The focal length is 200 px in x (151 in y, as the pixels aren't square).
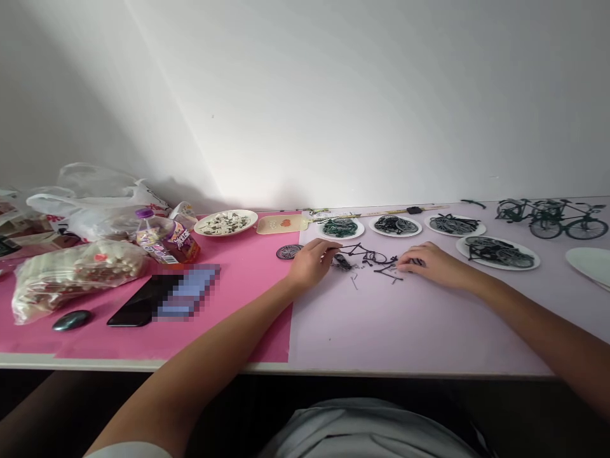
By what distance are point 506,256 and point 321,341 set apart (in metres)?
0.482

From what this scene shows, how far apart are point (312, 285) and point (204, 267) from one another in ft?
0.957

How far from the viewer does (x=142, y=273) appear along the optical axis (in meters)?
0.490

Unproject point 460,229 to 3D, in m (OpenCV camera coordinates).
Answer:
(0.440, 0.002, 0.567)

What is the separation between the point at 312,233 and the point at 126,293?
49.4 cm

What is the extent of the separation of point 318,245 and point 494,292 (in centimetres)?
29.1

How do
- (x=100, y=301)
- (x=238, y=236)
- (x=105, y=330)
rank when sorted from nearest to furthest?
(x=105, y=330)
(x=100, y=301)
(x=238, y=236)

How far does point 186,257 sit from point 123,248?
148 mm

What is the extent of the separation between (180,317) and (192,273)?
0.123 meters

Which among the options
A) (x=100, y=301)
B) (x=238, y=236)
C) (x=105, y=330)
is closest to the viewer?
(x=105, y=330)

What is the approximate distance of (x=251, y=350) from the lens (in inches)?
11.70

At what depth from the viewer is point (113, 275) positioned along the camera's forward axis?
45.7 cm

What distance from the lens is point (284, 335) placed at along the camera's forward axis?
0.334m

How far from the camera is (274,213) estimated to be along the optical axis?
0.769 meters

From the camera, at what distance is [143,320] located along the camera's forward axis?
38.3 cm

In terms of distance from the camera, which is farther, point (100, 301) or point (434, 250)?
point (100, 301)

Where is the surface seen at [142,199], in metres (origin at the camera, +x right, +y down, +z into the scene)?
(-0.539, -0.129, 0.663)

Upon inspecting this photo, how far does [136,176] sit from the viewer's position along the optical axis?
73.7 centimetres

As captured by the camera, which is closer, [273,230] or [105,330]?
[105,330]

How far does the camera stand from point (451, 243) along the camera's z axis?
0.518 m

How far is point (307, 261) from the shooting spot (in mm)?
372

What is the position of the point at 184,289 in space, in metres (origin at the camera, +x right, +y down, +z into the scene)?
(-0.264, 0.176, 0.436)
